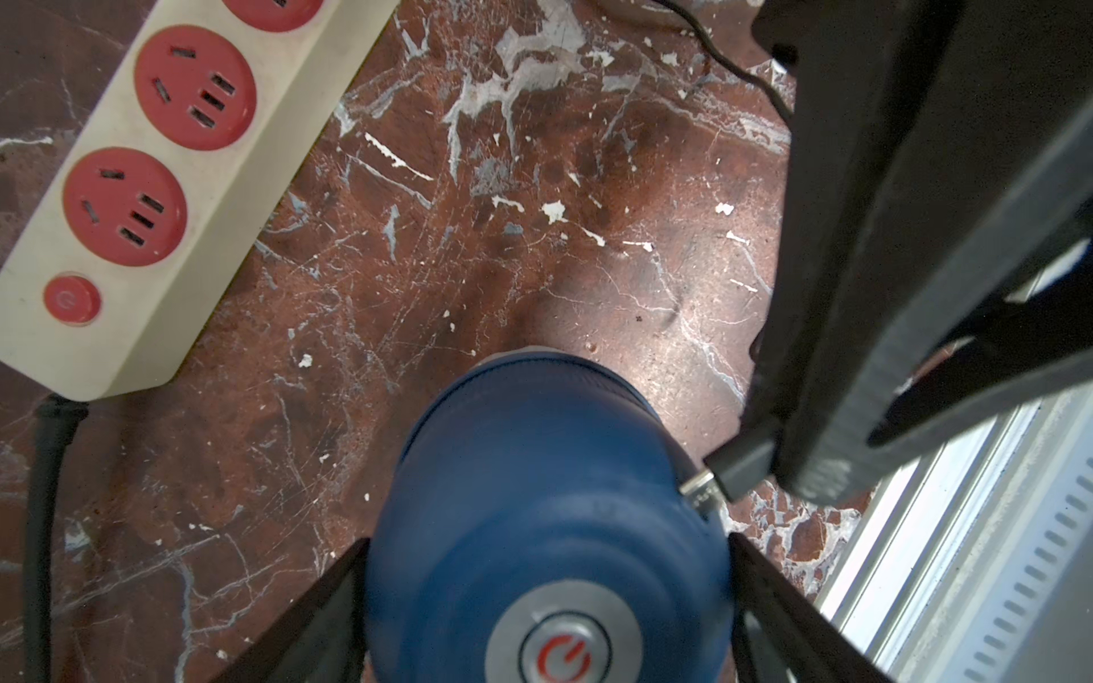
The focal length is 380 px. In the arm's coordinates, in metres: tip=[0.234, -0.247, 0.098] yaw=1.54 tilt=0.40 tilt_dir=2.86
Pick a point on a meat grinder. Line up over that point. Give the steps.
Meat grinder: at (533, 502)
Going straight down, the gripper lands at: (543, 556)
Offset right in the image ≈ -0.004 m
Offset up in the image ≈ 0.024 m
Image right, in the arm's axes = (cos(yaw), sin(yaw)) = (cos(1.54), sin(1.54)) = (0.031, 1.000)
Image up, in the arm's axes = (-sin(yaw), cos(yaw)) = (-1.000, 0.031)
Move = offset right * image right + offset up * image up = -0.004 * (0.031, 1.000) + 0.024 * (-1.000, 0.031) = (-0.024, -0.003) m
New position = tip + move = (0.234, -0.247) + (-0.024, -0.003) = (0.210, -0.250) m
Length of the move = sqrt((-0.024)^2 + (-0.003)^2) = 0.024 m
Lined up to begin with (within 0.02 m)? 0.024 >= 0.02, so no
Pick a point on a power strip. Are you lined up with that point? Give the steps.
Power strip: at (278, 135)
Going straight down, the gripper lands at: (543, 556)
Offset right in the image ≈ -0.091 m
Offset up in the image ≈ 0.117 m
Image right, in the arm's axes = (cos(yaw), sin(yaw)) = (cos(1.54), sin(1.54)) = (0.031, 1.000)
Image up, in the arm's axes = (-sin(yaw), cos(yaw)) = (-1.000, 0.031)
Move = offset right * image right + offset up * image up = -0.091 * (0.031, 1.000) + 0.117 * (-1.000, 0.031) = (-0.120, -0.087) m
New position = tip + move = (0.234, -0.247) + (-0.120, -0.087) = (0.114, -0.334) m
Length of the move = sqrt((-0.120)^2 + (-0.087)^2) = 0.148 m
Lined up (within 0.02 m)? 0.148 >= 0.02, so no
